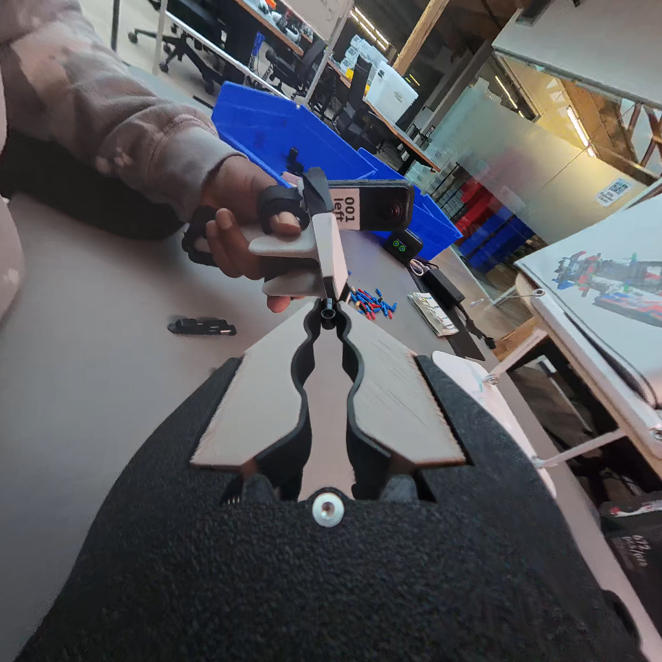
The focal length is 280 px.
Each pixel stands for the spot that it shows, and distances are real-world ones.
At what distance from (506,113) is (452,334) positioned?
5728 mm

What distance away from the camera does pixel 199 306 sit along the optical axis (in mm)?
257

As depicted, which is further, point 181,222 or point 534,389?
point 534,389

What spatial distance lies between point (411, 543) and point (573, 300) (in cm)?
41.3

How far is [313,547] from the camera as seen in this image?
47 millimetres

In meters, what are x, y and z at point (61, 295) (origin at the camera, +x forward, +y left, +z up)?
(0.196, 0.190, 0.025)

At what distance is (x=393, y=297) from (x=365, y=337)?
0.423 meters

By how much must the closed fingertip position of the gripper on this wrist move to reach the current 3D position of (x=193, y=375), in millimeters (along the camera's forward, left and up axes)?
(61, 106, -49)

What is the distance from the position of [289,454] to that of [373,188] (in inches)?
9.80

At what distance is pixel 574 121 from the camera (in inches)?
147.72

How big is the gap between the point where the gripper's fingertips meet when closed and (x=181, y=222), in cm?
24.6

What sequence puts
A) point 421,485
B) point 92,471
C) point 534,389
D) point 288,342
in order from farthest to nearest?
point 534,389, point 92,471, point 288,342, point 421,485

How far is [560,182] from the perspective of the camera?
3.602 m

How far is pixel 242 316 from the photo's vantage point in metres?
0.278

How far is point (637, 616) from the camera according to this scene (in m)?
0.342

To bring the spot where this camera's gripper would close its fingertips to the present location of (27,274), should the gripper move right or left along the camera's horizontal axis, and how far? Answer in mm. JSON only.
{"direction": "left", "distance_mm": 210}

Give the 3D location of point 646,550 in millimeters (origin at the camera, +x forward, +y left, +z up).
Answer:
(371, -421, -294)

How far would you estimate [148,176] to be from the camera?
0.233 metres

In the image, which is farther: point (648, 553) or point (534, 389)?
point (534, 389)

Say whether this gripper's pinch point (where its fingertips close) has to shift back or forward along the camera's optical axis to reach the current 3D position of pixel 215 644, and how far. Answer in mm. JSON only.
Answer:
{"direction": "back", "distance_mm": 115}

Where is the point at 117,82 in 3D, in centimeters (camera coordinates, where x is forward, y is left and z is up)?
(22.7, 17.5, 20.3)

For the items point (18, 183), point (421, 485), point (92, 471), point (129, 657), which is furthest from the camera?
point (18, 183)

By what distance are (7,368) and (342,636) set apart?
220 millimetres

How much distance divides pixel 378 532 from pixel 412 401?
37 mm

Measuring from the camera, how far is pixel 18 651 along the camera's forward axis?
10.8 centimetres

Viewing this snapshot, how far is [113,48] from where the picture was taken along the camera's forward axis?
5.857ft

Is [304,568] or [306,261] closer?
[304,568]
